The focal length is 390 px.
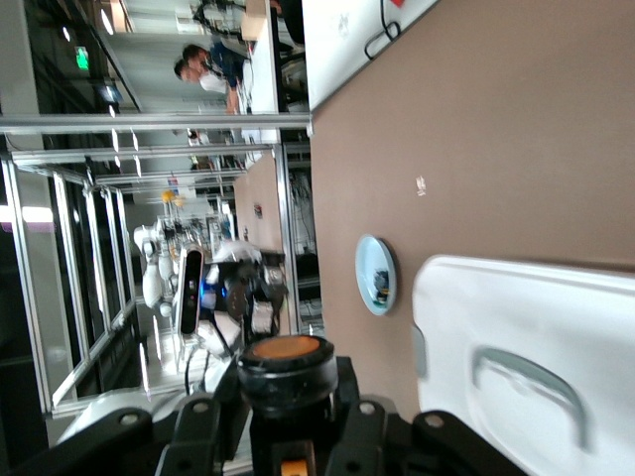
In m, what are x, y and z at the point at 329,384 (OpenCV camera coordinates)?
(0.003, 0.047, 0.126)

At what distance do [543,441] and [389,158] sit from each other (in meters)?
0.621

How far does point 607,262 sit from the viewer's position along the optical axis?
391 millimetres

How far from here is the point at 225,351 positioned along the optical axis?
0.380 m

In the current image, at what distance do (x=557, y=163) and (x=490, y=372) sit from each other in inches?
10.14

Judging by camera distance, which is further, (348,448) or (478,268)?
(478,268)

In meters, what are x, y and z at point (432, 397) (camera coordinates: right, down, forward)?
(0.130, 0.183, 0.443)

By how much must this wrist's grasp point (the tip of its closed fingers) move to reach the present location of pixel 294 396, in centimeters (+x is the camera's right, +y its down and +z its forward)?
(0.3, -1.1, -4.5)

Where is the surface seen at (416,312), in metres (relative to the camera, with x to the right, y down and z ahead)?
(0.116, 0.088, 0.462)

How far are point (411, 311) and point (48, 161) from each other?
1.843 m

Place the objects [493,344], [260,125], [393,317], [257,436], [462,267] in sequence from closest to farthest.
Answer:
[257,436] → [493,344] → [462,267] → [393,317] → [260,125]

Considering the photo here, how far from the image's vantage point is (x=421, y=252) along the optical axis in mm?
734

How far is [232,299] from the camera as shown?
1.288 ft

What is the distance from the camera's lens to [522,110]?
47.5 centimetres

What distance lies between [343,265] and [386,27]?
0.635m

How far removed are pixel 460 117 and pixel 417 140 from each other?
12.7 cm

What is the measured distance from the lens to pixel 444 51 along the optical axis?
0.610 m

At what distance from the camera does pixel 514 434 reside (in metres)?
0.319

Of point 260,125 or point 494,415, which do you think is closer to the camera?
point 494,415

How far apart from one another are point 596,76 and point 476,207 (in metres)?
0.226

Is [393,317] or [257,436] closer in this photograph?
[257,436]

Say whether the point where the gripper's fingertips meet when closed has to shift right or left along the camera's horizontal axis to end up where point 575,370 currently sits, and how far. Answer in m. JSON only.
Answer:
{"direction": "right", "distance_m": 0.182}

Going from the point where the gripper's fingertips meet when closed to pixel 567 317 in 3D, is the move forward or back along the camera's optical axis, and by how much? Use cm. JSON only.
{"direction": "forward", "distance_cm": 9.2}

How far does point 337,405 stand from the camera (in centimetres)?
12.3

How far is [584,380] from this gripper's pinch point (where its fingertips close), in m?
0.204

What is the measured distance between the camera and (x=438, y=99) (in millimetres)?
639

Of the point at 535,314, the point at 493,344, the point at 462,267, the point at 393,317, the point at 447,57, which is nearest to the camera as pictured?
the point at 535,314
